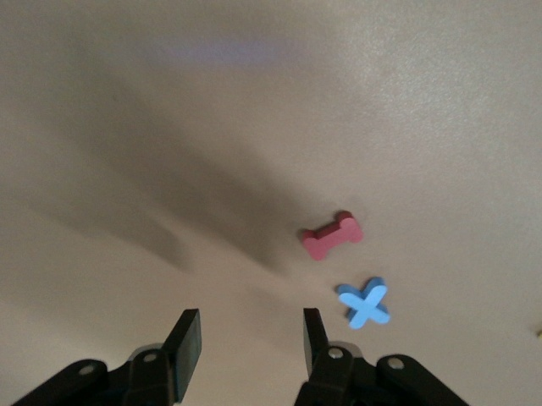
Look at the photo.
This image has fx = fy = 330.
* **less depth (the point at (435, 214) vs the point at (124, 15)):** the point at (124, 15)
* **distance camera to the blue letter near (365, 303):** 0.200 m
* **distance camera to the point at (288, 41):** 0.146 m
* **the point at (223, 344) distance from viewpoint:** 0.232 m
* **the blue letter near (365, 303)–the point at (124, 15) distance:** 0.198 m
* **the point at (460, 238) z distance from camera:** 0.185 m
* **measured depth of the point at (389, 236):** 0.187 m
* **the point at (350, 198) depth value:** 0.178 m
